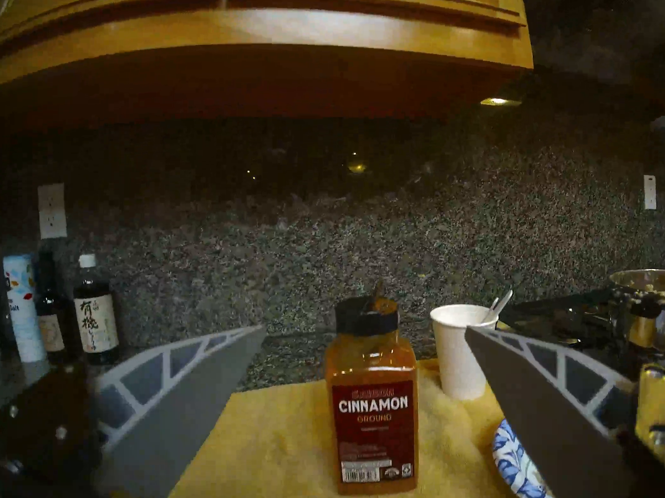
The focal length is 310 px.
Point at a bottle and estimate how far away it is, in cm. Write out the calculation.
Position in the image: (370, 365)
Endpoints: (329, 397), (417, 389)
Size in the image = sqrt((417 - 329)**2 + (397 - 389)**2) = 88 px
Physical size ~ 6.9 cm
Depth = focal length * physical size / size in the image = 310 * 6.9 / 88 = 24.3 cm
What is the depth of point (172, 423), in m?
0.068
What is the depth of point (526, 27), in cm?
41.8
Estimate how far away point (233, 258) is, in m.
0.616
